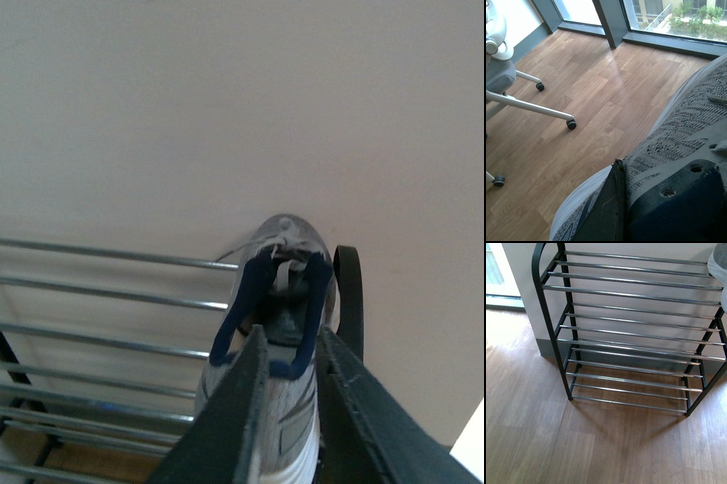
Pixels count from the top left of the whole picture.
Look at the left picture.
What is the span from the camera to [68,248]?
17.45 inches

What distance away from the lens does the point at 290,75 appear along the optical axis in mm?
320

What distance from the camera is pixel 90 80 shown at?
34.7cm

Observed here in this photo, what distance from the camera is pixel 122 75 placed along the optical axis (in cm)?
33.9

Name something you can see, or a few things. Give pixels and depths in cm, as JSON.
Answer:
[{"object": "white wall", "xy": [237, 100], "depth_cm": 33.6}]

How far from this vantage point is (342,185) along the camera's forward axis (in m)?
0.369

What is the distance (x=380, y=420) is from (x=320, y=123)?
306 millimetres

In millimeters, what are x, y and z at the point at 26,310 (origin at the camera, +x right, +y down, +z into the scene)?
(-293, 93, 553)

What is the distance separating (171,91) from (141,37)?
0.147 ft

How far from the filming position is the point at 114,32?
1.051 feet

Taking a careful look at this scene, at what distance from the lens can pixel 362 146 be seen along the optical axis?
0.347 meters

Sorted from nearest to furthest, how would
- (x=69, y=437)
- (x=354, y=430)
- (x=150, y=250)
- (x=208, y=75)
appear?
(x=354, y=430) < (x=208, y=75) < (x=150, y=250) < (x=69, y=437)

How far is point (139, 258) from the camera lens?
0.426 m

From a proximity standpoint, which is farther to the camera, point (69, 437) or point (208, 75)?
point (69, 437)

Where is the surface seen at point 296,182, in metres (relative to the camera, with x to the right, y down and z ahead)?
(0.050, -0.055, 0.373)

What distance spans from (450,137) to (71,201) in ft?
1.205

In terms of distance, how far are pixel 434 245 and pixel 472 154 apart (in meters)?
0.099

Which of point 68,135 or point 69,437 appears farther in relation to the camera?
point 69,437
